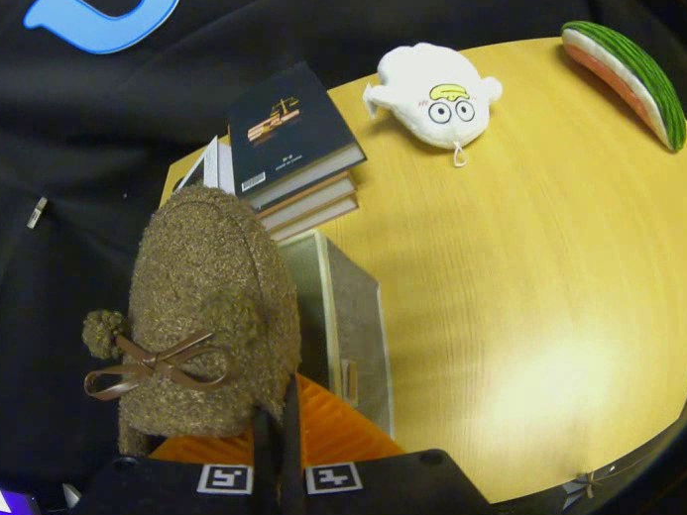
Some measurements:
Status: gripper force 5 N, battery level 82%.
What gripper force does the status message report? The reported gripper force is 5 N.
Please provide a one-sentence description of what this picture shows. A gripper holds a fuzzy brown object with a ribbon bow above a wooden table on which there are a stack of books, a grey box, a white plush toy with a face and a watermelon-slice toy.
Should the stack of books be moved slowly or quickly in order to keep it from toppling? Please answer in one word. Slowly.
Are the camera and the grey storage box at (355, 316) separated by more than 11 centimetres? Reply YES or NO. YES
is the wooden table at (528, 276) closer than 10 centimetres to the camera
Reply YES or NO. NO
What distance is point (453, 82) from the camera at, in centimeters? A rough figure will do. approximately 35 centimetres
